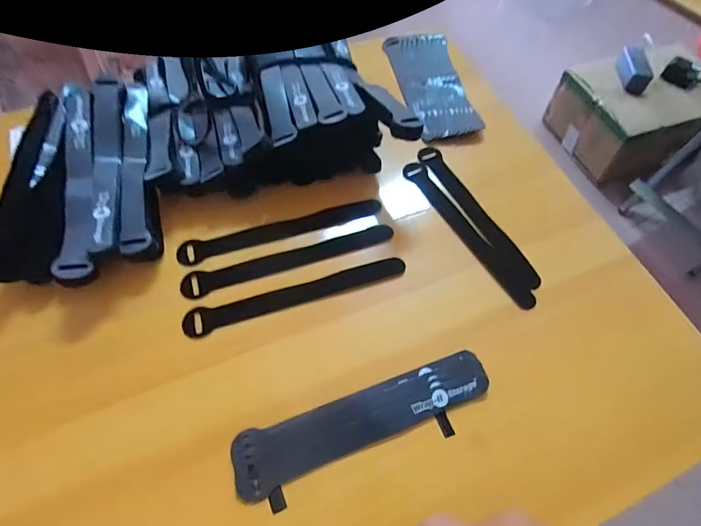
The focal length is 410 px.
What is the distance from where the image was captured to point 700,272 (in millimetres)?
969

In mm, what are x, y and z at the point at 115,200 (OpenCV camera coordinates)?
(-206, -55, 379)

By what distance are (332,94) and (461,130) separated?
0.17m

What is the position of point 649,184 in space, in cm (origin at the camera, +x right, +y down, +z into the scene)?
(76.4, -20.1, 98.6)

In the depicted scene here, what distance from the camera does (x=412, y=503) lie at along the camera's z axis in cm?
28.7

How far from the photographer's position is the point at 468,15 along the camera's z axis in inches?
73.37

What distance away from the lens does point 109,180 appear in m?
0.39

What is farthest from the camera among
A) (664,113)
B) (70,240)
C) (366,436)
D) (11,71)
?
(11,71)

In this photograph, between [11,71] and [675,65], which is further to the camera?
[11,71]

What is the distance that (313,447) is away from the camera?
12.36 inches

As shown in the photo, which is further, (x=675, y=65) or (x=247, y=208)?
(x=675, y=65)

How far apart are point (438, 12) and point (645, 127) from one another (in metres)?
1.29

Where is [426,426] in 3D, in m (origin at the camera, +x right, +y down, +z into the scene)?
(0.060, 0.128, 0.316)

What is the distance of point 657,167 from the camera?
3.247 ft

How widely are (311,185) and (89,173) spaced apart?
0.20 metres

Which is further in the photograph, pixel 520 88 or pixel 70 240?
pixel 520 88

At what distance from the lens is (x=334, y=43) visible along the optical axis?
44.0cm

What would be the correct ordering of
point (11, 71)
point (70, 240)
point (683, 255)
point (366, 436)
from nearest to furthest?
point (366, 436) → point (70, 240) → point (683, 255) → point (11, 71)

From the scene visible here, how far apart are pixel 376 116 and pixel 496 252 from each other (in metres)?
0.18

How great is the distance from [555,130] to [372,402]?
1159 mm

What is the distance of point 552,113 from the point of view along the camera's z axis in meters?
1.16

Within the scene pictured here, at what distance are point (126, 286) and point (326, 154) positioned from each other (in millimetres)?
225

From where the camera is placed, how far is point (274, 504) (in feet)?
0.96
